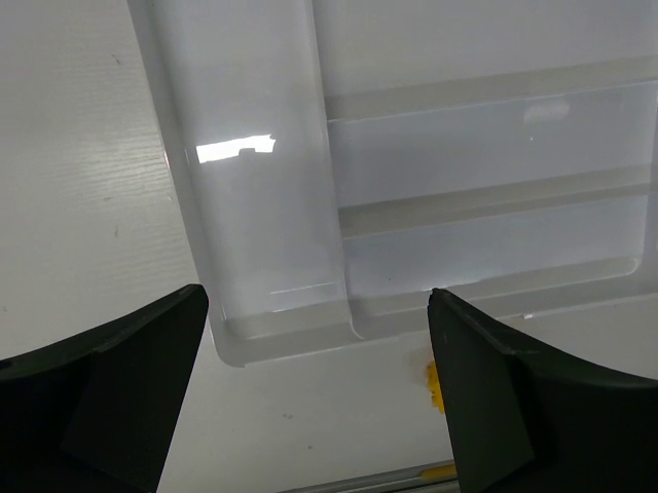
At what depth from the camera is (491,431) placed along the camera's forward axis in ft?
0.292

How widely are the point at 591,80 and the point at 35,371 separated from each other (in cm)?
36.9

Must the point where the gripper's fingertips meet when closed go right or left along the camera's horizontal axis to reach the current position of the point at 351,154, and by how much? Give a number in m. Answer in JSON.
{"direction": "right", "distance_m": 0.022}

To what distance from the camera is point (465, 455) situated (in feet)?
0.352

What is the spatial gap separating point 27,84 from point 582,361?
0.345m

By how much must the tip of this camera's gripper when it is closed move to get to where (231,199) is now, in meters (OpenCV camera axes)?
(-0.067, -0.054, 0.153)

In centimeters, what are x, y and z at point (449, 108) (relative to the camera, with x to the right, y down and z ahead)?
(8.9, -10.4, 29.6)

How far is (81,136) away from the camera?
0.925 feet

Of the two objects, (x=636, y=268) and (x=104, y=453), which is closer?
(x=104, y=453)

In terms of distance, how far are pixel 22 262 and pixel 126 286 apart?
0.254 feet

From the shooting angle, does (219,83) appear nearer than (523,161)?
Yes

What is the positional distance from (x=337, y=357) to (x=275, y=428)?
0.090 metres

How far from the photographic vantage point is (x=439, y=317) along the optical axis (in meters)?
0.132

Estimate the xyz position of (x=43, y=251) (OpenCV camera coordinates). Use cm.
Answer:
(-21.5, 0.1, 30.1)

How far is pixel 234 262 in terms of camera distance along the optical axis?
0.316 metres

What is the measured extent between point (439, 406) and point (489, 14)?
0.305 m

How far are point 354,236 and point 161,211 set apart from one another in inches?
5.77

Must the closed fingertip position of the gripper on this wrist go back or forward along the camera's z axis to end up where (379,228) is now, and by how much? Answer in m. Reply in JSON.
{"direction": "forward", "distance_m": 0.167}

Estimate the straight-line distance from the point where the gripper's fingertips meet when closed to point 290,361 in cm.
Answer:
21.4

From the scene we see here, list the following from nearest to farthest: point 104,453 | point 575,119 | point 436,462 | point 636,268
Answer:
point 104,453
point 575,119
point 636,268
point 436,462

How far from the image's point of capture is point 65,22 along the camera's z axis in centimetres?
26.2

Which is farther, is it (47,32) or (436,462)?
(436,462)

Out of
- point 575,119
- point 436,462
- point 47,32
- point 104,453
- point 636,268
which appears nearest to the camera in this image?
point 104,453

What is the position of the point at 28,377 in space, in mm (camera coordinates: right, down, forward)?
(-49, 21, 64)

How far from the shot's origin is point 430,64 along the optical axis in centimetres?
28.7

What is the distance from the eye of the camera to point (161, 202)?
299 millimetres

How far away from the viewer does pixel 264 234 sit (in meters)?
0.312
